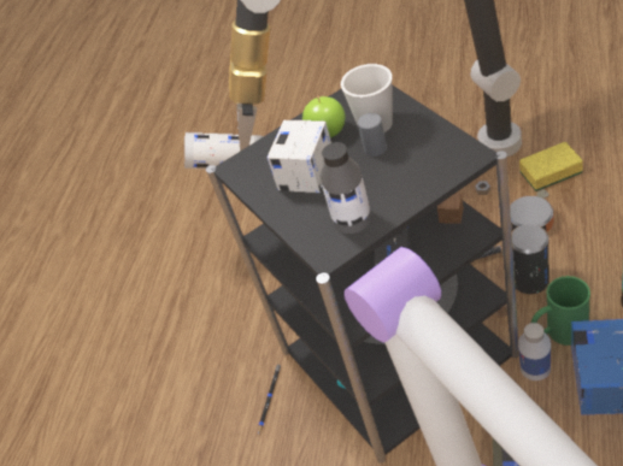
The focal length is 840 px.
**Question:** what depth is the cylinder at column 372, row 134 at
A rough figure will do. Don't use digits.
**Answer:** one hundred twelve centimetres

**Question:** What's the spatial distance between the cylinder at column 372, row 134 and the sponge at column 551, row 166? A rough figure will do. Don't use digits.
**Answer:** sixty-seven centimetres

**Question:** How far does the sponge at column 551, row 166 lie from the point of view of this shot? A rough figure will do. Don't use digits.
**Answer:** one hundred sixty-six centimetres

